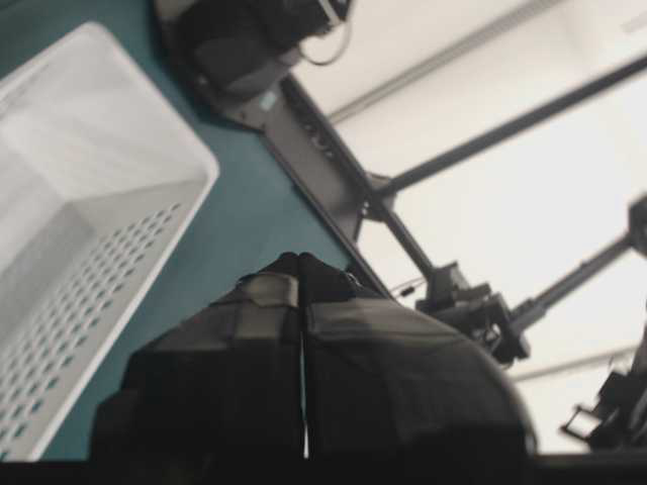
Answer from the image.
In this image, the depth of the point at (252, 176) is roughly 687 mm.
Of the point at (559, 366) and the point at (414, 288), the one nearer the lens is the point at (414, 288).
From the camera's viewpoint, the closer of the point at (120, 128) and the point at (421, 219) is the point at (120, 128).
